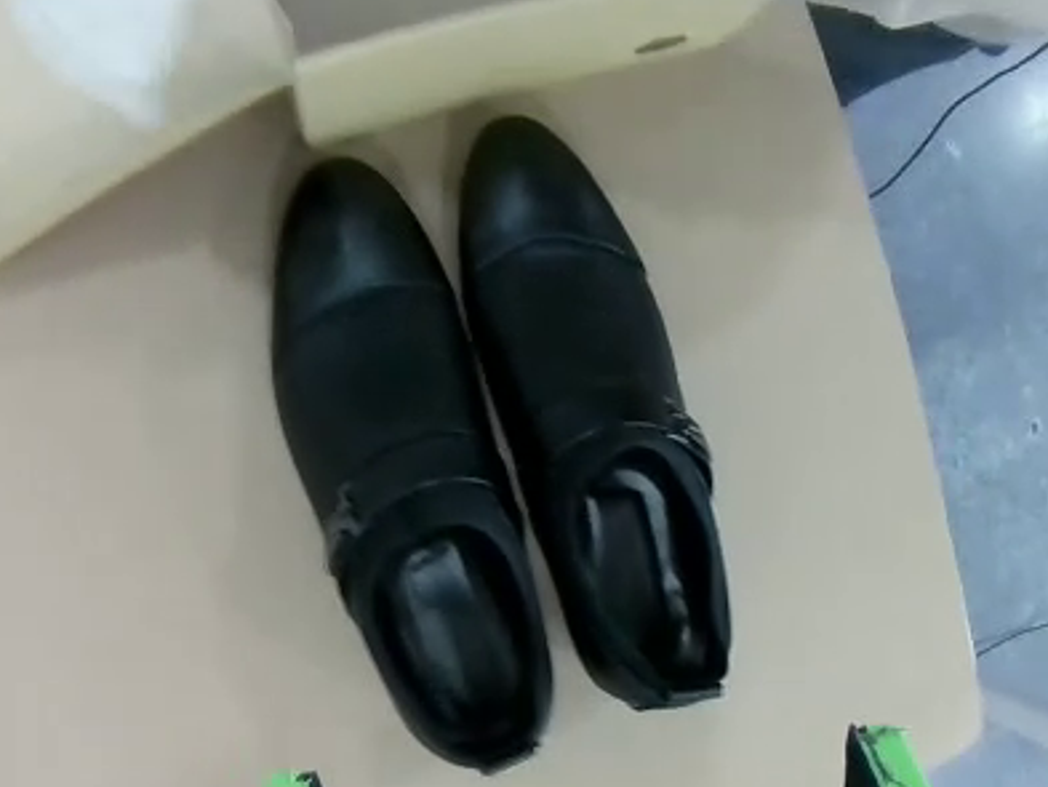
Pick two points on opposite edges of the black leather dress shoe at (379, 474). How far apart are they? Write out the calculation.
Actual size ≈ 8.0 cm
Edge pixels: (311, 495), (493, 442)
Size in pixels = √((493 - 311)² + (495 - 442)²) = 190 px
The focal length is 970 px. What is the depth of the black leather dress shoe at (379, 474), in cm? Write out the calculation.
Depth = focal length · actual size / size in pixels = 970 · 8.0 / 190 = 40.8 cm
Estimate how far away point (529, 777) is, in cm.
47.0
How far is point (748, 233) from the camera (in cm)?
47.8
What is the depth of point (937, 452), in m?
1.501
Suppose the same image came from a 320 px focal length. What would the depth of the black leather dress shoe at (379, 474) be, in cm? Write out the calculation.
Depth = focal length · actual size / size in pixels = 320 · 8.0 / 190 = 13.5 cm
